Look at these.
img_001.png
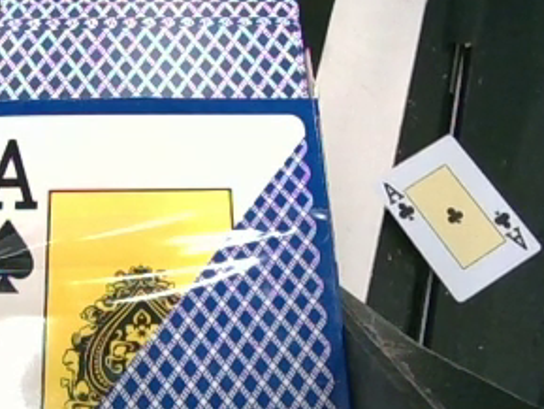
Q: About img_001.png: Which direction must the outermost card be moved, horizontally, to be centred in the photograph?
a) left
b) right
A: a
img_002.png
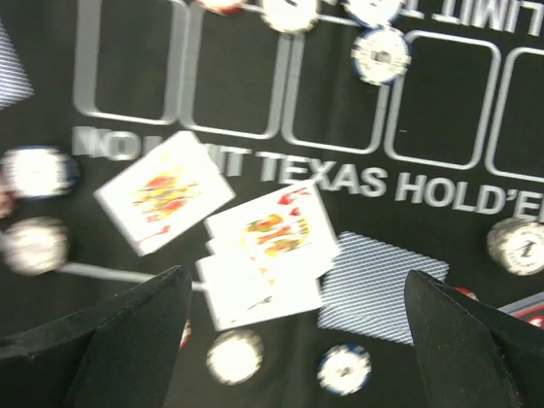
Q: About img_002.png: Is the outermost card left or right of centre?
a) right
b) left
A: b
